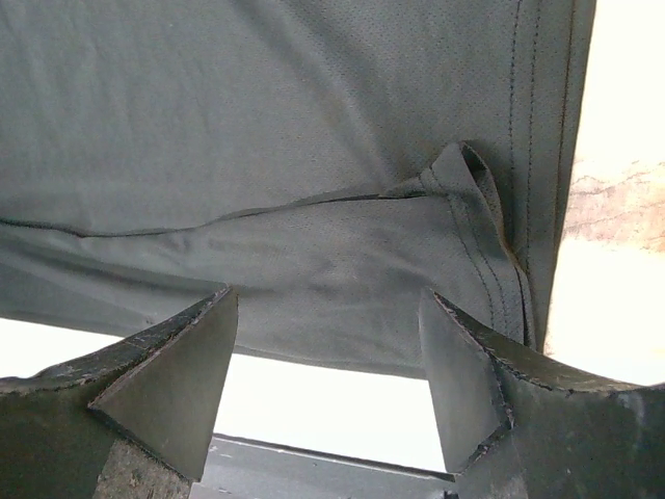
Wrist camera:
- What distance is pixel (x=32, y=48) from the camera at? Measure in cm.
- 22.0cm.
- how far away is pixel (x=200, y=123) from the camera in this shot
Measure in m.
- 0.205m.
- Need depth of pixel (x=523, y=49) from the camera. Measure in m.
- 0.147m.
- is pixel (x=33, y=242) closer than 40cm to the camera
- Yes.
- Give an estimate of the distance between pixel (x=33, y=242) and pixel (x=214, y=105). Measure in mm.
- 200mm.
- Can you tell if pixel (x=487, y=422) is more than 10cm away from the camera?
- No.
